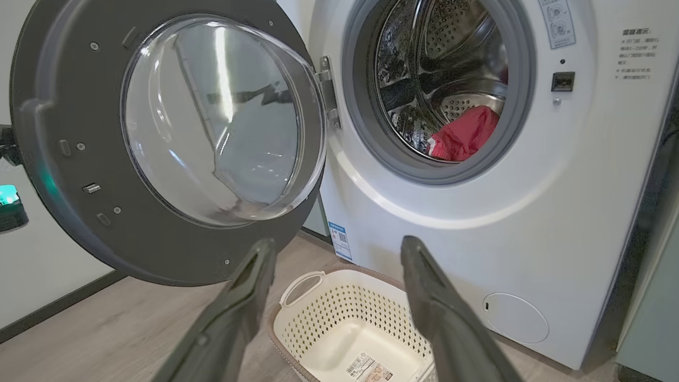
depth of the spot at (355, 357): 62.1 cm.
greater camera distance (the spot at (343, 220), the spot at (408, 185)): The spot at (343, 220).
3D distance between the spot at (408, 185) and the spot at (445, 221): 10.0 cm.
viewer distance to the spot at (612, 216): 37.2 cm.
